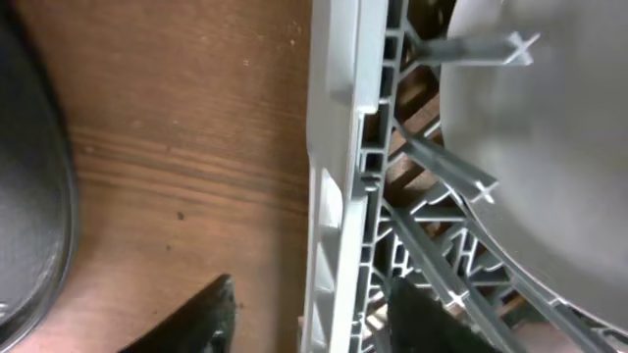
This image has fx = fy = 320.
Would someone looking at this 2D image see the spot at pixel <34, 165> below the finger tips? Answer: no
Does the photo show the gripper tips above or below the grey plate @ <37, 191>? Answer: below
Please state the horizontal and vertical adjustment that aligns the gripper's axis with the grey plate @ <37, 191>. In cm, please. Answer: 17.8 cm left and 2.4 cm down
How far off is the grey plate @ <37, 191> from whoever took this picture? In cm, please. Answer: about 20.5 cm
